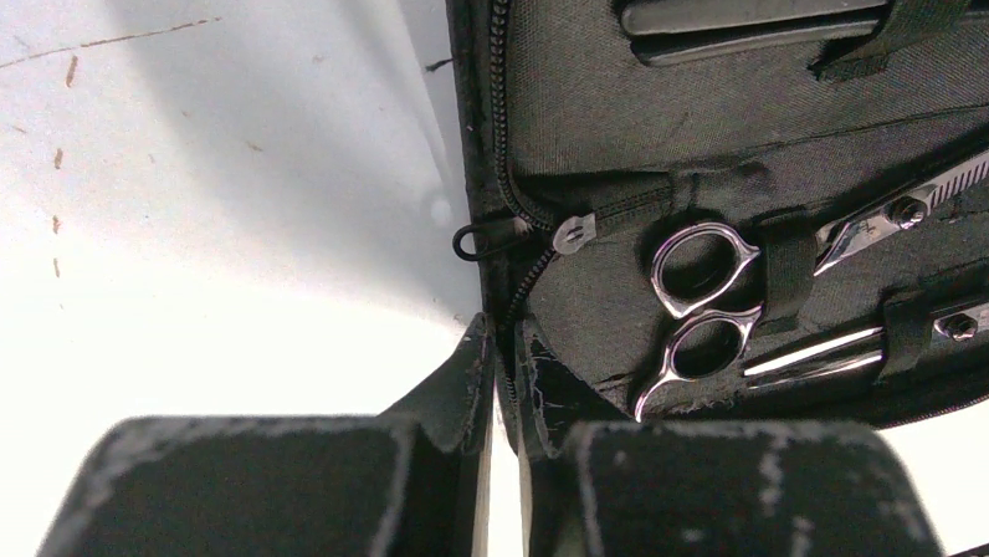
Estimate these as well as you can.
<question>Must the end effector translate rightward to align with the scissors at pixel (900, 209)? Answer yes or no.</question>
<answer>yes</answer>
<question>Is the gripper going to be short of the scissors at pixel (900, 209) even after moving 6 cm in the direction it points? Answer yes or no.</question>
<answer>no</answer>
